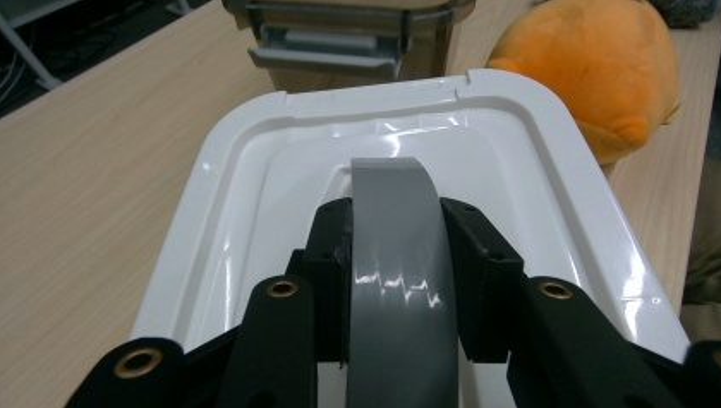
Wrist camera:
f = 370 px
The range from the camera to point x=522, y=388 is 2.9in.
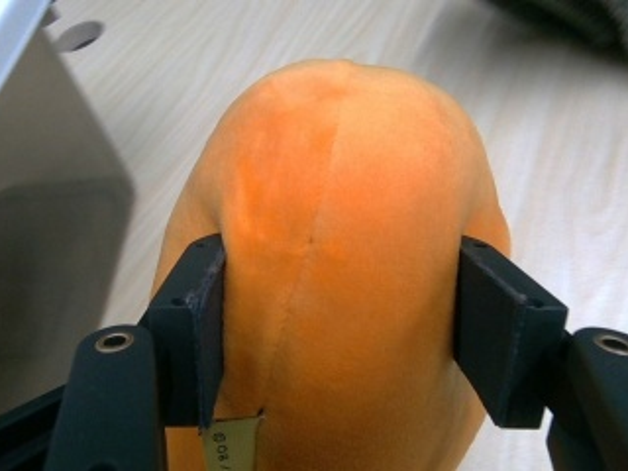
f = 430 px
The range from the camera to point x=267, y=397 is 3.2in.
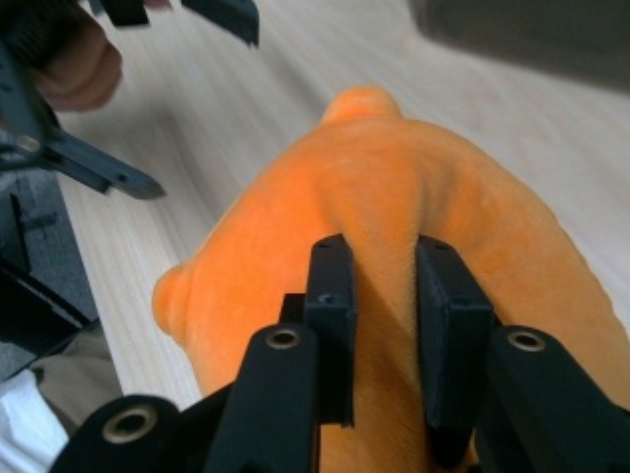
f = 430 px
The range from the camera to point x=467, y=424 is 3.0in.
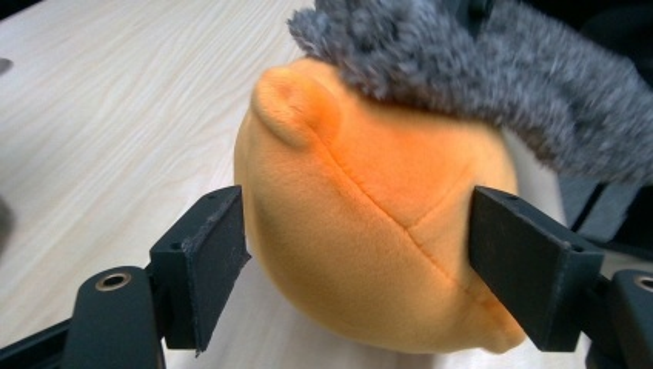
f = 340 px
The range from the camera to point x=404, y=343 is 3.8in.
